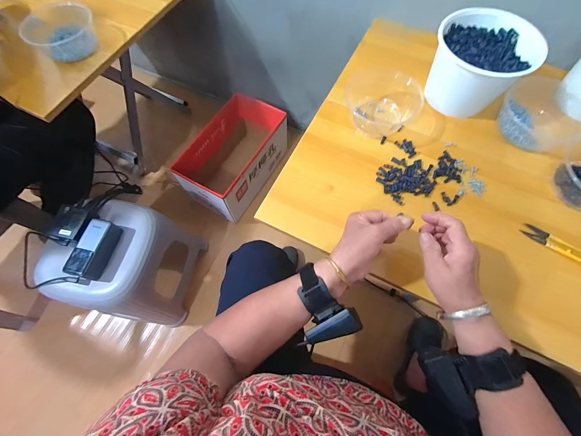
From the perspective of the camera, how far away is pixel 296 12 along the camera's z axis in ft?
2.35

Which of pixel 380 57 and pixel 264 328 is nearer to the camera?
pixel 264 328

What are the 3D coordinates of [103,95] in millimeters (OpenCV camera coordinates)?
(-814, -530, 1173)

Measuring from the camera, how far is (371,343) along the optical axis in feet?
2.64

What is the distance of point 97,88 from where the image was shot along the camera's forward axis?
115.2cm

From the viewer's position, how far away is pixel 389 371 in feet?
2.49

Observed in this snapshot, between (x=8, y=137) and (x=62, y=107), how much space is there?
17.7cm

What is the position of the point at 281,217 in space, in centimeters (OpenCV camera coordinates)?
(-1.6, -0.1, 44.3)

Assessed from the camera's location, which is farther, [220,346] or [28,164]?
[28,164]

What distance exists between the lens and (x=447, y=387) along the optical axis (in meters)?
0.29

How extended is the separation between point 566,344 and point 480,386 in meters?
0.19

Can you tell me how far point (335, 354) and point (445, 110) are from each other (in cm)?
67.9

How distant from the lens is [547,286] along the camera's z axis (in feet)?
1.26

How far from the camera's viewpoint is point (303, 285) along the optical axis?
0.33m

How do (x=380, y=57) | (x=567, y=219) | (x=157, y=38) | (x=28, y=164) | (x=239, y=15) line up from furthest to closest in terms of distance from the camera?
(x=157, y=38), (x=239, y=15), (x=28, y=164), (x=380, y=57), (x=567, y=219)

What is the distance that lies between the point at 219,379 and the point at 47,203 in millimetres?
775

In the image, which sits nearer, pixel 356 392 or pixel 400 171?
pixel 356 392

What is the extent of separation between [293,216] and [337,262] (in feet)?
0.46

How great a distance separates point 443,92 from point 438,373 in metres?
0.47

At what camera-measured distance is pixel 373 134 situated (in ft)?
1.64

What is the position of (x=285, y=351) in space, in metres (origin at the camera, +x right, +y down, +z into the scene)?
(-0.008, 0.229, 0.462)

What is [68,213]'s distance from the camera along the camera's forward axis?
0.61 meters

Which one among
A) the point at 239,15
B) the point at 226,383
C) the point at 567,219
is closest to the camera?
the point at 226,383
